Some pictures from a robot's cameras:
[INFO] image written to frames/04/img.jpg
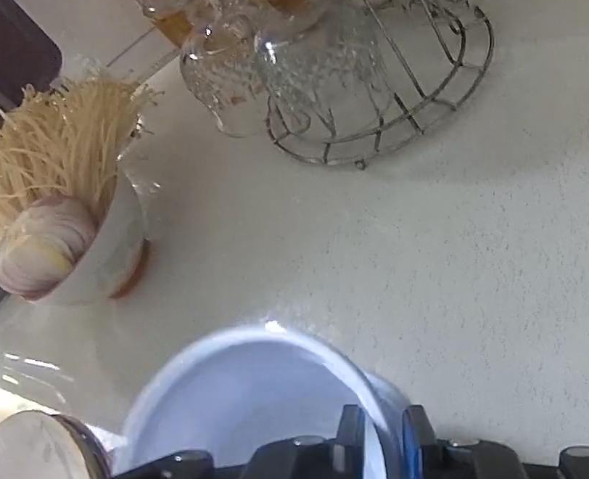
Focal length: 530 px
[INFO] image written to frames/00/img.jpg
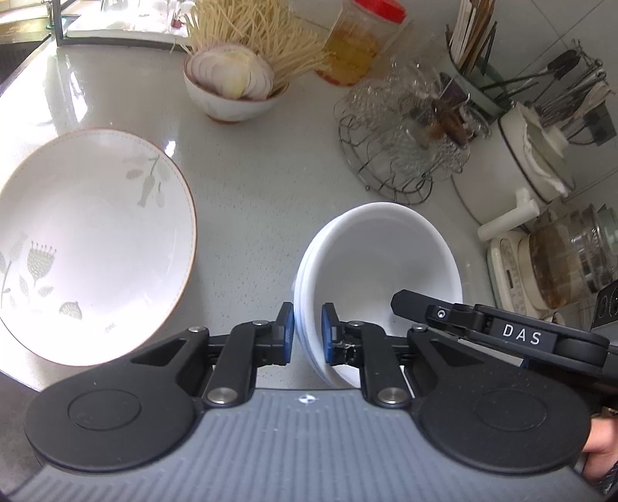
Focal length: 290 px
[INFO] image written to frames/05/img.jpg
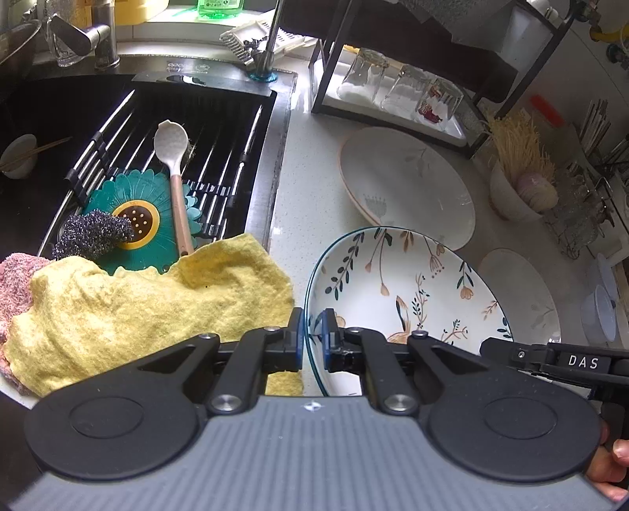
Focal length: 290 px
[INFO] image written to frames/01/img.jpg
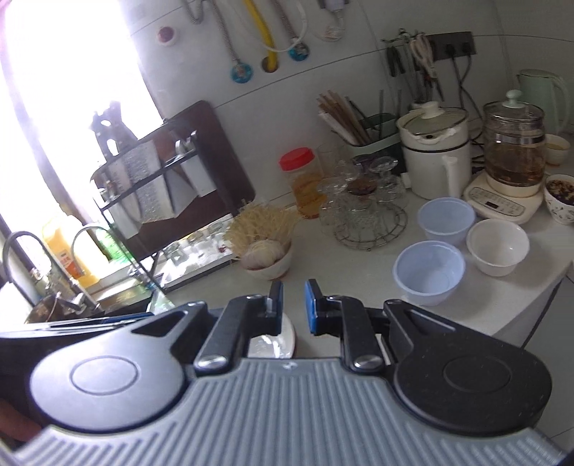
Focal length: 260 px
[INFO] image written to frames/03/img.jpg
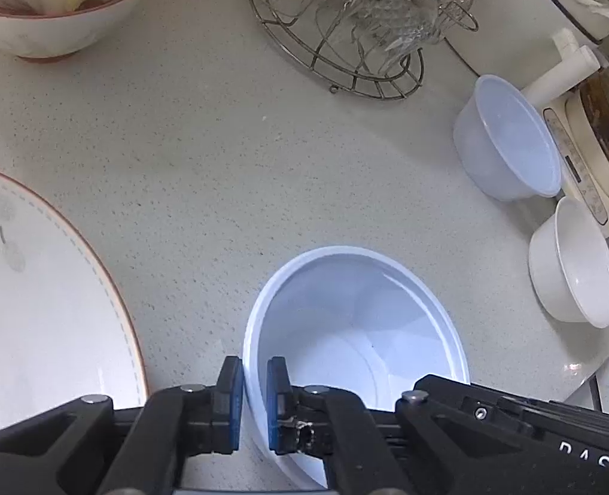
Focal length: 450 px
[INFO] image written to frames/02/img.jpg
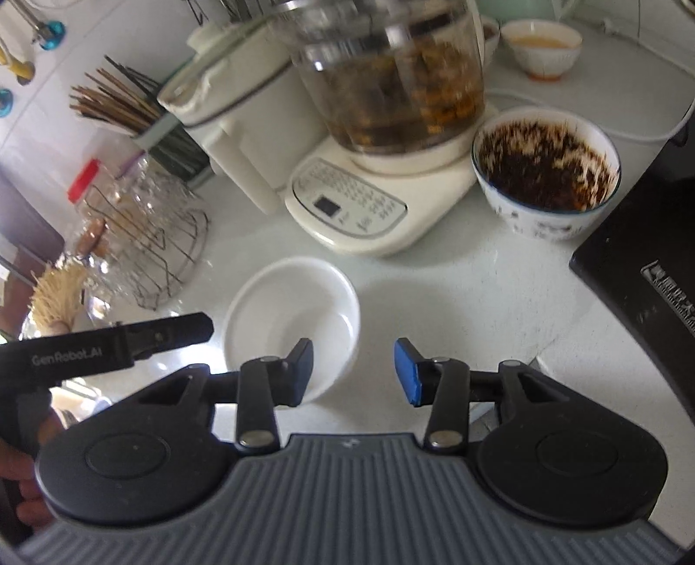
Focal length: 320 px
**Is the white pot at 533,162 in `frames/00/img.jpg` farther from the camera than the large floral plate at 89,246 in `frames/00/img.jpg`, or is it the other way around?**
The white pot

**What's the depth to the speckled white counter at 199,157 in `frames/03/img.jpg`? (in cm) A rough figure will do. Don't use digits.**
Twenty-five centimetres

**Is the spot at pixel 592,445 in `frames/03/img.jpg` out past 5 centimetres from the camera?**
Yes

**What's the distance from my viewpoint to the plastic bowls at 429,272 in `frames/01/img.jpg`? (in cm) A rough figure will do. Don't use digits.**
Forty-two centimetres

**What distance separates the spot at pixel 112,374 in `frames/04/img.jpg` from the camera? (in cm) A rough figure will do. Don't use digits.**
Thirty-five centimetres

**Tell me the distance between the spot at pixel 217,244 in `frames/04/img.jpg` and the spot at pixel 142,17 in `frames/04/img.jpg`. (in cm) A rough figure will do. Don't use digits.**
Thirty centimetres

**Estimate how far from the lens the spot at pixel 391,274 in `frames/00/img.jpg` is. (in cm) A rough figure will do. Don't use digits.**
Twenty centimetres

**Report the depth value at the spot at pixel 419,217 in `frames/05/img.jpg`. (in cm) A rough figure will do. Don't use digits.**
Thirty-four centimetres

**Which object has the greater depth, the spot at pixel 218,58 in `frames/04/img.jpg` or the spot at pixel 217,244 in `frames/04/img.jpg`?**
The spot at pixel 217,244 in `frames/04/img.jpg`

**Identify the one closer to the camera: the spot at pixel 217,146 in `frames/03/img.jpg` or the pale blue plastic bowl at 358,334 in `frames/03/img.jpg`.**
The pale blue plastic bowl at 358,334 in `frames/03/img.jpg`

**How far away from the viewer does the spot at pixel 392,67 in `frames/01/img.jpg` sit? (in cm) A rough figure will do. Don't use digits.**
Fifty-nine centimetres

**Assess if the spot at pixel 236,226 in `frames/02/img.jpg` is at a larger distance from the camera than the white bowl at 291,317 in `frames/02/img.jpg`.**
Yes

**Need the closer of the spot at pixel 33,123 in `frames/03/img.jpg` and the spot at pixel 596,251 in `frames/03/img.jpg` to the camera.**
The spot at pixel 33,123 in `frames/03/img.jpg`

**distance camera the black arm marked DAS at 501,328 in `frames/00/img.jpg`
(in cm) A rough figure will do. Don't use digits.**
Twelve centimetres

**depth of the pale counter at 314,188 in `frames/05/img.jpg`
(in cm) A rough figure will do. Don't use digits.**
Thirty-two centimetres

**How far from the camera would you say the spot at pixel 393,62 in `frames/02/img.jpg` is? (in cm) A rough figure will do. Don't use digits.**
Nineteen centimetres

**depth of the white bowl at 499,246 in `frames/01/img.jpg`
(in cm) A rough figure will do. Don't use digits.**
Thirty-seven centimetres

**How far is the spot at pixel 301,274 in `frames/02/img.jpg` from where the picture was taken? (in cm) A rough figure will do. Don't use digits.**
Twenty-six centimetres

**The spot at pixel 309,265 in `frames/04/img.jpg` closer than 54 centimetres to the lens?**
Yes

